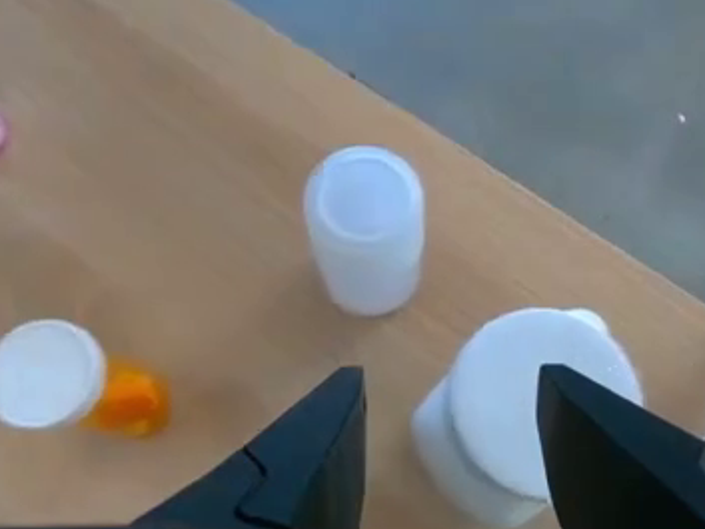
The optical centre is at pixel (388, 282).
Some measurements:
Can you work out the 3D position of the orange vial relative to the camera? Please use x right, y down, z forward and give the numbers in cm.

[-8.1, 2.4, 15.2]

The plain white bottle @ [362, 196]'s position minus the fingertip position, in camera axes x right, y down, z forward, units of cm: what is it?

[-2.0, -4.1, 6.0]

